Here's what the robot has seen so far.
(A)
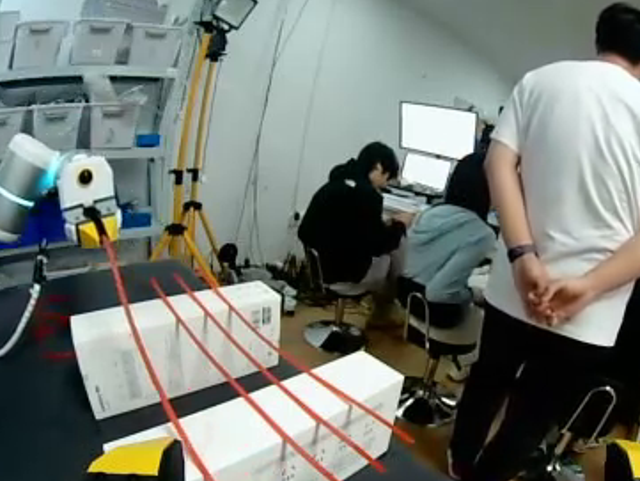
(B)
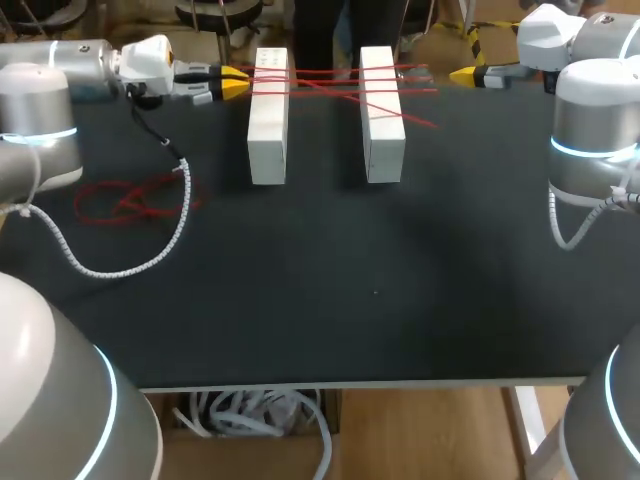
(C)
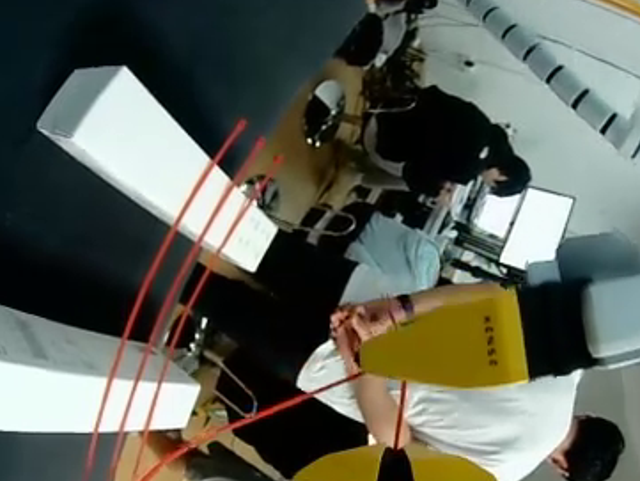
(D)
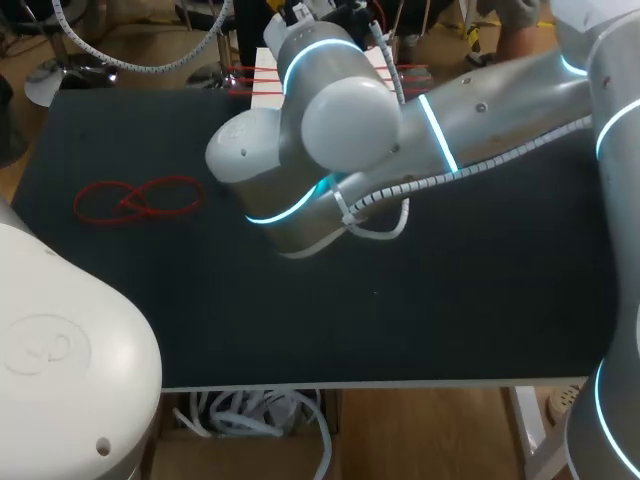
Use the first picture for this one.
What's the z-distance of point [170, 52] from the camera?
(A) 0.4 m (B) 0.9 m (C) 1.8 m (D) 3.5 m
C
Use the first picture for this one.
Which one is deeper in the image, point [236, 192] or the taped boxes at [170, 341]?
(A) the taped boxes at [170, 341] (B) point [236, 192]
B
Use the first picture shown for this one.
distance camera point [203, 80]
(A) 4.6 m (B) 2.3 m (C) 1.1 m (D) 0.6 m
B
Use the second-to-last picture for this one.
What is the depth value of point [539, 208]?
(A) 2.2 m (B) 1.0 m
A
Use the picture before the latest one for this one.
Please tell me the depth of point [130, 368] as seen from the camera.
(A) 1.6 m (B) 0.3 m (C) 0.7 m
B
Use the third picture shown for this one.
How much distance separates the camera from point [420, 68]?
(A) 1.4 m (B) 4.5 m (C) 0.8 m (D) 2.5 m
D
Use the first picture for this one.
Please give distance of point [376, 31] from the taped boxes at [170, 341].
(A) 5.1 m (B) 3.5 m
B
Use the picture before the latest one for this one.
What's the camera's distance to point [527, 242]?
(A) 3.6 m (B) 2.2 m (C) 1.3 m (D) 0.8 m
B
